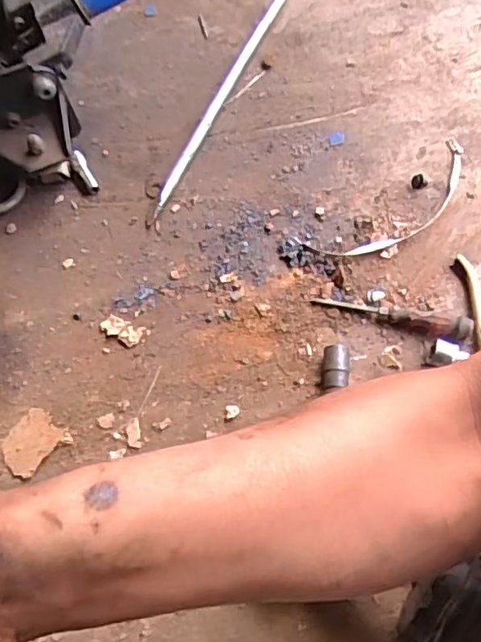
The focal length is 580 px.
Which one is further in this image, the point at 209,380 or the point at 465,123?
the point at 465,123

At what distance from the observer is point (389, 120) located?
2.665 ft

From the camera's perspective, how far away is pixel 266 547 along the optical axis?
0.235 m

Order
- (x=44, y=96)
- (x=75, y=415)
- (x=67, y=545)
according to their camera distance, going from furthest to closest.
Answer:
(x=44, y=96) > (x=75, y=415) > (x=67, y=545)

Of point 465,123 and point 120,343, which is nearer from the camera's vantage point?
point 120,343

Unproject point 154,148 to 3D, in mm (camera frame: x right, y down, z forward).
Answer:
(-123, -248, 831)

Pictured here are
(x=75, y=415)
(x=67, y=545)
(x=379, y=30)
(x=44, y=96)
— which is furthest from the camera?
(x=379, y=30)

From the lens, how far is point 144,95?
869 mm

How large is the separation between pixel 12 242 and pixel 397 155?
53.7cm

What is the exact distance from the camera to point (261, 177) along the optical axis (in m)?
0.791

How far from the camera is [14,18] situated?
0.772 meters

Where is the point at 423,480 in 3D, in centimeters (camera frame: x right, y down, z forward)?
(8.4, 7.3, 26.1)

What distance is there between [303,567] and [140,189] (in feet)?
2.154

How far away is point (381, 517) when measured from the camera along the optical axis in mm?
251

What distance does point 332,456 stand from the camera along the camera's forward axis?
253 mm

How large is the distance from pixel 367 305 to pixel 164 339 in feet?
0.822

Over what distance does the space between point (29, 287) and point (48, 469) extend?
0.245m

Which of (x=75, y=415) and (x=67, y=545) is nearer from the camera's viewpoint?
(x=67, y=545)

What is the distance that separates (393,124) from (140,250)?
398mm

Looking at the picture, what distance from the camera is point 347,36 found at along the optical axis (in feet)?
2.884

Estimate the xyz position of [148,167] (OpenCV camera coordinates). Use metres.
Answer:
(-0.130, -0.217, 0.820)

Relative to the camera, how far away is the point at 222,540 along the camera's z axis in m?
0.229

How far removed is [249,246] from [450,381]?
1.607 ft
